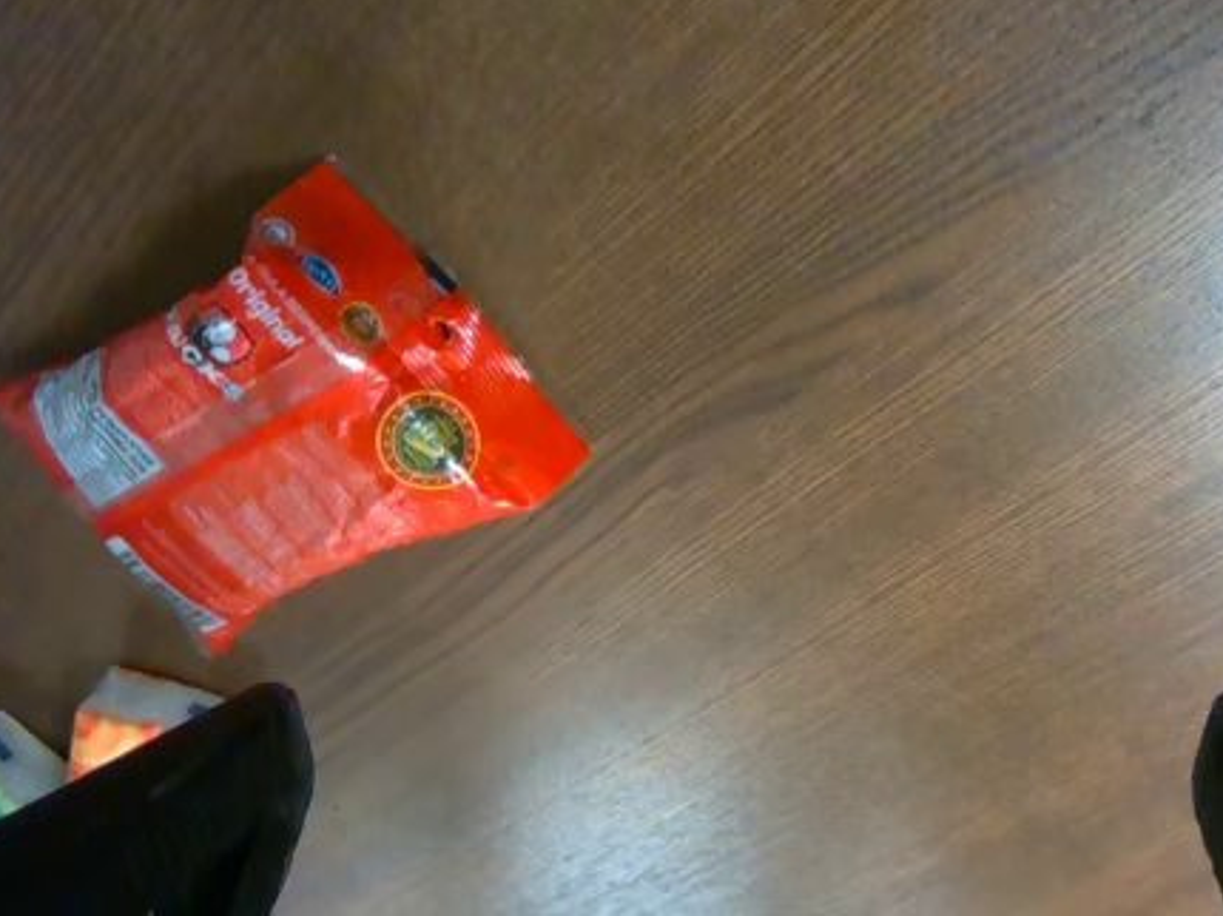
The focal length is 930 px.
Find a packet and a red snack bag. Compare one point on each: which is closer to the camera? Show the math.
Packet: pixel (140, 704), depth: about 33.5 cm
Red snack bag: pixel (311, 422), depth: about 25.5 cm
Depths: 25.5 < 33.5
Answer: red snack bag
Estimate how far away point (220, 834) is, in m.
0.080
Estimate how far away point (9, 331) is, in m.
0.295
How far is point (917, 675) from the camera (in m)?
0.313
